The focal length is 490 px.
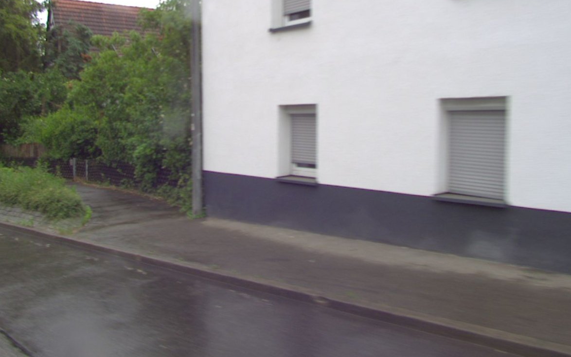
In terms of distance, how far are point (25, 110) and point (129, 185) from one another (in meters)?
11.3

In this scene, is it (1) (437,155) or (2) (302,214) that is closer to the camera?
(1) (437,155)

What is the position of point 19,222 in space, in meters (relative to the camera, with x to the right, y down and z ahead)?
(-5.22, 0.85, 9.16)

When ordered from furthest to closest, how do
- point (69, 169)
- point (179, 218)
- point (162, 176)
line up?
point (69, 169), point (162, 176), point (179, 218)

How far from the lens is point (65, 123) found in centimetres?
1654

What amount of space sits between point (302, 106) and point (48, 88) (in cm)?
1856

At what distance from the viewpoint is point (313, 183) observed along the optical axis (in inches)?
280

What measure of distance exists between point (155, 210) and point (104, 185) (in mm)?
5171

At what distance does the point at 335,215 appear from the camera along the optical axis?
6658mm

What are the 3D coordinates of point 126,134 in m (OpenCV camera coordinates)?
(-4.65, -1.23, 13.77)

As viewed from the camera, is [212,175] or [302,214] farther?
[212,175]

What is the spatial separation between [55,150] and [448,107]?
15.7 metres

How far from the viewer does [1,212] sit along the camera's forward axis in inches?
406

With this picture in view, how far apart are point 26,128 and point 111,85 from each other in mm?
8404

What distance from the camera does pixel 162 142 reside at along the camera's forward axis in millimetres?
10149

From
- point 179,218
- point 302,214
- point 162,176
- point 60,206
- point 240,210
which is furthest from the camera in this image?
point 162,176

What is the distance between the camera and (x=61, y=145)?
17165 millimetres

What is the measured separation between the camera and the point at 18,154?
67.3ft

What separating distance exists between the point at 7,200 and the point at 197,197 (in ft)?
16.0

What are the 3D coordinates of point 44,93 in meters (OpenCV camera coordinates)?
(-10.95, -3.73, 20.98)

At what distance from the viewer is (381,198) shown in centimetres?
620

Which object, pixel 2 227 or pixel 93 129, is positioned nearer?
pixel 2 227

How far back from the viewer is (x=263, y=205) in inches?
300
